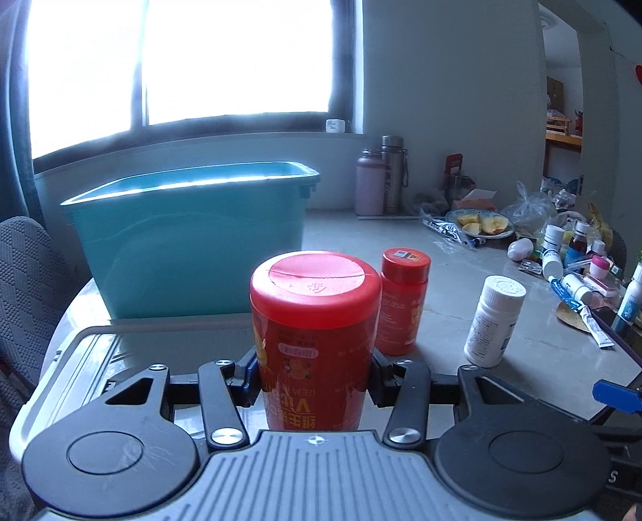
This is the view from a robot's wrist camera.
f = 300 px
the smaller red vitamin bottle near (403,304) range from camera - 29.0 centimetres
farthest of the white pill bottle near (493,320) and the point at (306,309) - the white pill bottle near (493,320)
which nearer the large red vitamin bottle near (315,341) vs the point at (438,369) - the large red vitamin bottle near (315,341)
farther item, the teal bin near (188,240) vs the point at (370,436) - the teal bin near (188,240)
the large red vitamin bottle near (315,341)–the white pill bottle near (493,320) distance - 24.9 centimetres
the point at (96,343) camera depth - 28.3 centimetres
